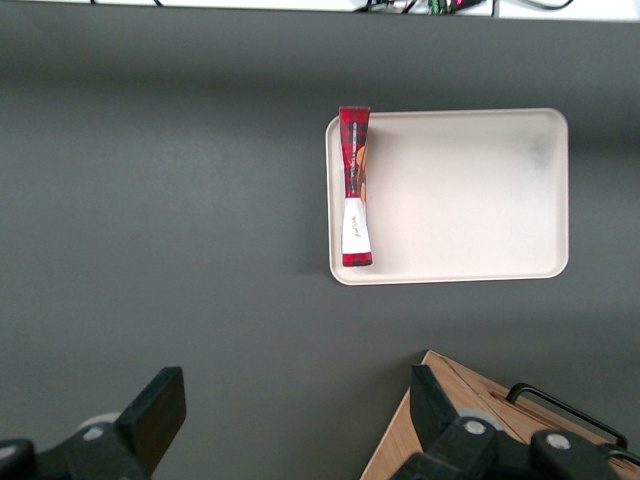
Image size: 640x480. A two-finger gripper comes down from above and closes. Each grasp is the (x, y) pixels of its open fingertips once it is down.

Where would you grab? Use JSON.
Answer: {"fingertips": [[337, 189], [371, 189]]}

